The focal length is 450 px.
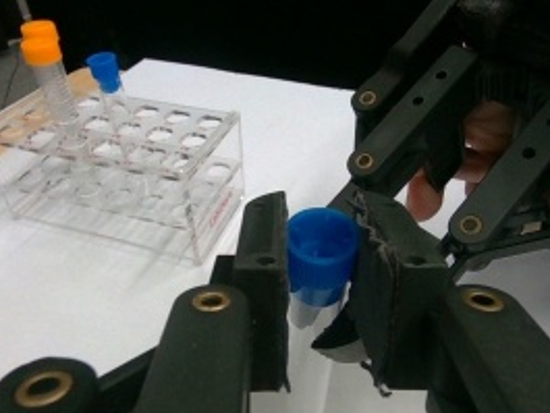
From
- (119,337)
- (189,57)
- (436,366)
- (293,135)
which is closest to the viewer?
(436,366)

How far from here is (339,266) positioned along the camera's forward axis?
0.09 m

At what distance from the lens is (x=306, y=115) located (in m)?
0.45

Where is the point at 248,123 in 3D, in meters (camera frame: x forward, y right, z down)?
(0.439, -0.026, -0.080)

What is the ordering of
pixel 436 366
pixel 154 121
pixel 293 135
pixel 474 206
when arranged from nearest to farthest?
pixel 436 366 < pixel 474 206 < pixel 154 121 < pixel 293 135

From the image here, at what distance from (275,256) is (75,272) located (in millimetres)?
252

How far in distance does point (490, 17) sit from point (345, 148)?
0.27 m

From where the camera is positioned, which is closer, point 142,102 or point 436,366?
point 436,366

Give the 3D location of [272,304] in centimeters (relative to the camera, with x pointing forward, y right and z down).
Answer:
(7.6, 0.0, 1.6)

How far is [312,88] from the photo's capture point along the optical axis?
0.50 metres

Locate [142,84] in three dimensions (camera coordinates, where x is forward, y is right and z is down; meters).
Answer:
(0.508, -0.149, -0.137)

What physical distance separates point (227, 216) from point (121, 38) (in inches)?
50.62

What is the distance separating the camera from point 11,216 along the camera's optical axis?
0.33 m

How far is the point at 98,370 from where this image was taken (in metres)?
0.24

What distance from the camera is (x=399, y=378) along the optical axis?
0.259 ft

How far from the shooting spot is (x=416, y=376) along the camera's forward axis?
79 millimetres

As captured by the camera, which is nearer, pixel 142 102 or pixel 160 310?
pixel 160 310

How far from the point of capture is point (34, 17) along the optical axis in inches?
51.24

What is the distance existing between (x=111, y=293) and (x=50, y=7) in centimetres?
130.2

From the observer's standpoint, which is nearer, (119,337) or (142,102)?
(119,337)

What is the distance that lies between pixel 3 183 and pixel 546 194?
38.8cm

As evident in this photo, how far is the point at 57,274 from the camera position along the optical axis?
0.951 feet

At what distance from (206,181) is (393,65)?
0.581ft
